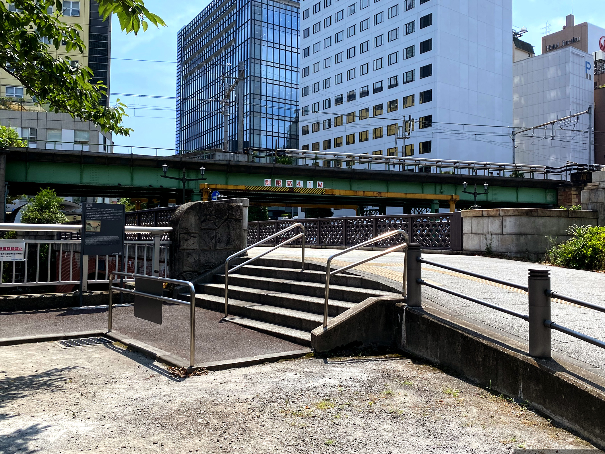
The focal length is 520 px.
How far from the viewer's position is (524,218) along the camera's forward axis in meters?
15.2

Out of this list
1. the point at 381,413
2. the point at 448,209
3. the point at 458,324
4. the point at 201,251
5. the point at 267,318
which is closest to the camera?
the point at 381,413

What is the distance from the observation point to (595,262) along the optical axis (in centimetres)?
1330

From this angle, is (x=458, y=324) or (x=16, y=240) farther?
(x=16, y=240)

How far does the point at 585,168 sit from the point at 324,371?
50927 mm

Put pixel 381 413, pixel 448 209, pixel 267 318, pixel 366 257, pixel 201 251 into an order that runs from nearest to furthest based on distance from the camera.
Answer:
pixel 381 413
pixel 267 318
pixel 201 251
pixel 366 257
pixel 448 209

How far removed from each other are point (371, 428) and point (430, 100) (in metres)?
65.3

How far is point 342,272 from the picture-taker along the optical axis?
9108 millimetres

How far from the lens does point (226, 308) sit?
30.4 feet

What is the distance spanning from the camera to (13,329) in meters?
8.35

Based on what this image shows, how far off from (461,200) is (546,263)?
36.4 m

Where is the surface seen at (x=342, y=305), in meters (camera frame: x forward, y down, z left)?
(8.00, 1.21, -0.61)

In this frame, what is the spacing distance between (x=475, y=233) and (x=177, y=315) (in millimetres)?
10414

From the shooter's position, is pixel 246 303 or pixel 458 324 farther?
pixel 246 303

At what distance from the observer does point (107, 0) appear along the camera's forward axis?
17.5ft

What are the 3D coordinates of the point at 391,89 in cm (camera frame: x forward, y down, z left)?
(7247, -1941, -1252)

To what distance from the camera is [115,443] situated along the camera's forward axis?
13.6 feet

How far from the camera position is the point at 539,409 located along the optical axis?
15.5 feet

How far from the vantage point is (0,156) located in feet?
101

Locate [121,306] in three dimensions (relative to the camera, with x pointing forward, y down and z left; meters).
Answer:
(10.60, 1.59, 3.62)

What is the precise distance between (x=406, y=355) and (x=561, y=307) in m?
2.55

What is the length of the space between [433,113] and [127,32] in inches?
2473

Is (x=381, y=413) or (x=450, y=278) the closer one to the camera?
(x=381, y=413)
